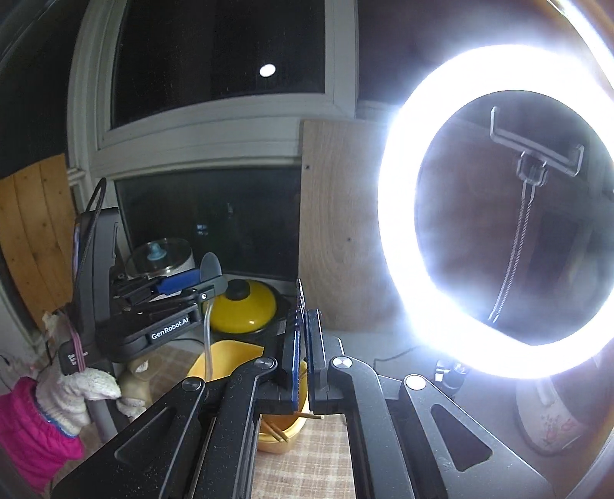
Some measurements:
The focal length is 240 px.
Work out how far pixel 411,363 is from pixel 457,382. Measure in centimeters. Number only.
24.0
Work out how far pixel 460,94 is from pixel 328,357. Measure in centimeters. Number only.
17.3
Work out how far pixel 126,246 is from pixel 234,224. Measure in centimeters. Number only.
43.2
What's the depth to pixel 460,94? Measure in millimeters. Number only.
102
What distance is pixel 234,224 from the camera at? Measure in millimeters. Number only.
561
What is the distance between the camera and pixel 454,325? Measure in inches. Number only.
6.7
